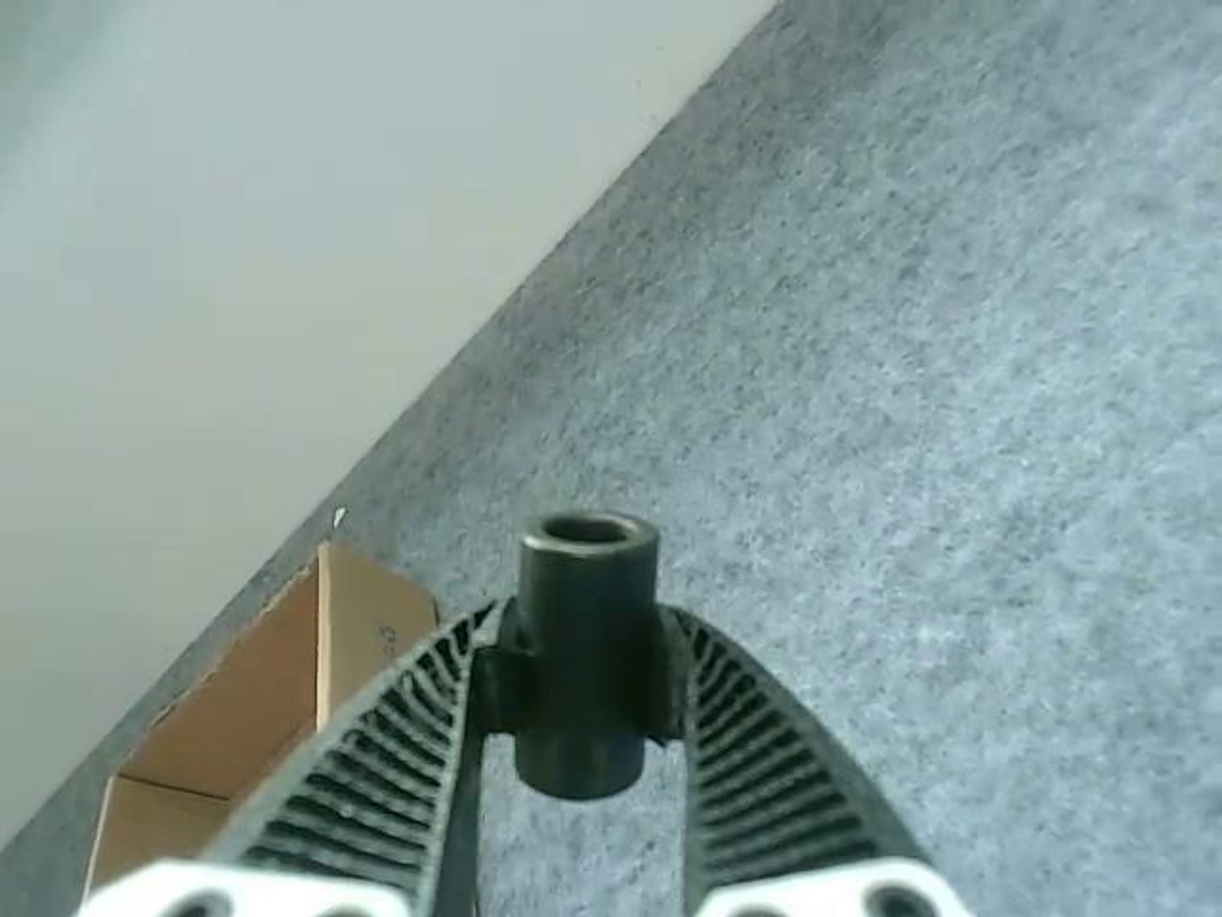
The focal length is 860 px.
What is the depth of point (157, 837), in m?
0.35
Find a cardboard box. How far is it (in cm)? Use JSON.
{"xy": [346, 616], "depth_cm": 29.9}
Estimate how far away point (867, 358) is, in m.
0.25
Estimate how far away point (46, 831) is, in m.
0.53
